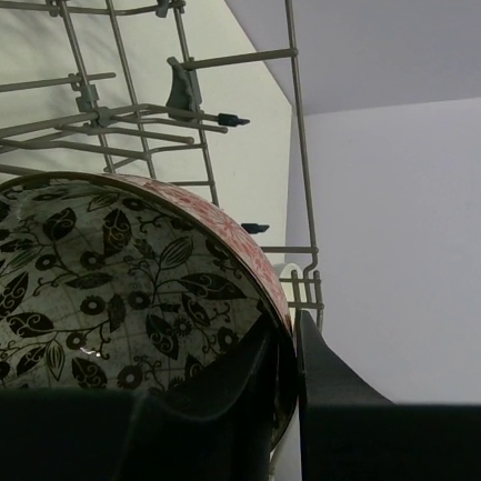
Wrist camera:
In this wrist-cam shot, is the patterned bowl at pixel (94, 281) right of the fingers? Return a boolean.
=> false
